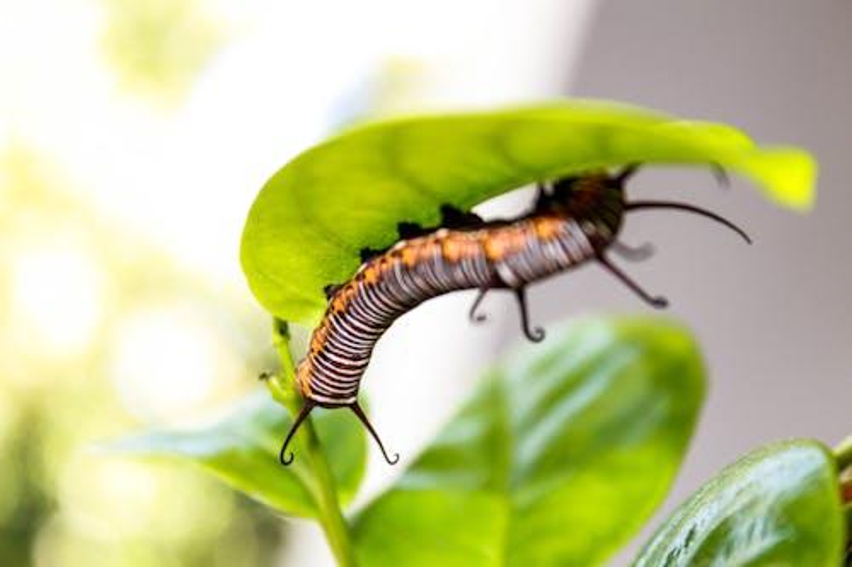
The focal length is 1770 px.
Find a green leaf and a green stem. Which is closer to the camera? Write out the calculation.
Green leaf: pixel (466, 177), depth ~ 15.9 cm
Green stem: pixel (312, 453), depth ~ 19.8 cm
Compare the depths: 15.9 < 19.8
Answer: green leaf
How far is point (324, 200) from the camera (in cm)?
16.2
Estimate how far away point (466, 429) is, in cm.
23.9
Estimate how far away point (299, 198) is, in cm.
16.2
